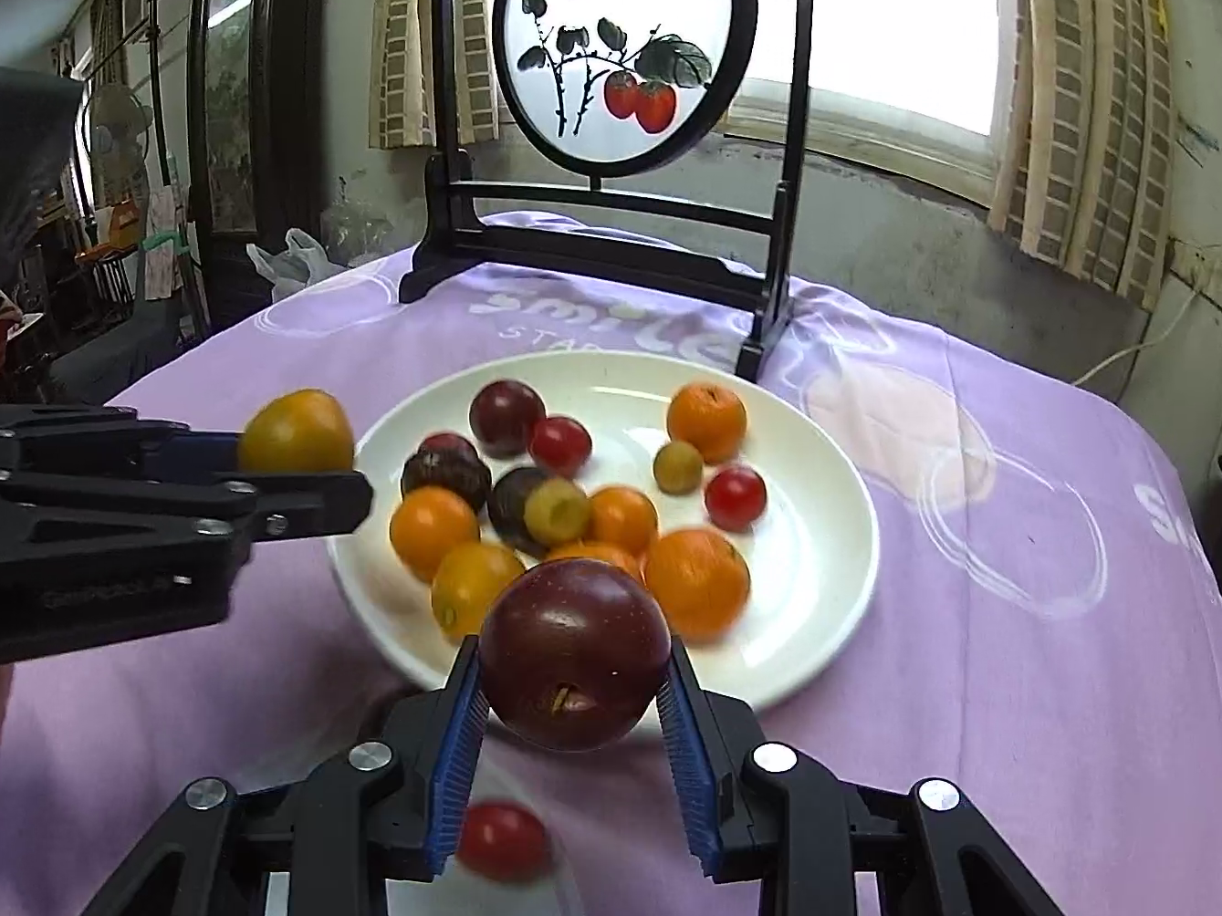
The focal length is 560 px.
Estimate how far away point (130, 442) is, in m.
0.130
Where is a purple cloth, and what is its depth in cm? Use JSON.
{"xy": [1045, 655], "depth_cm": 20.0}
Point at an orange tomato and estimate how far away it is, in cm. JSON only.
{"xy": [695, 573], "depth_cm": 20.1}
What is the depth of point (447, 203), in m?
0.510
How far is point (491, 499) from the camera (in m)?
0.251
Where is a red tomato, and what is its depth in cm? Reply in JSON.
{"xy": [503, 840], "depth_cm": 14.4}
